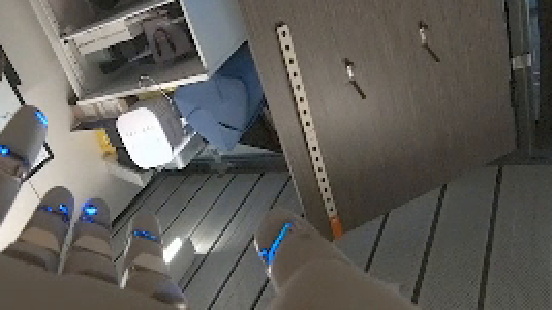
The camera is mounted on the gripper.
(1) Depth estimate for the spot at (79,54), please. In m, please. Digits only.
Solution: 2.145
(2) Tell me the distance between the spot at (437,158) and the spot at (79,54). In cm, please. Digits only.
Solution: 165.5
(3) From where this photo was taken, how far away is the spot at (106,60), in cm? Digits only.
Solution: 222.8
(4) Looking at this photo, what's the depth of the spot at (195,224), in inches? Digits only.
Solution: 92.1
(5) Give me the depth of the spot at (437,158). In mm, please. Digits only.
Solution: 1884
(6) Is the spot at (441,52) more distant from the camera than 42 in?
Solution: yes
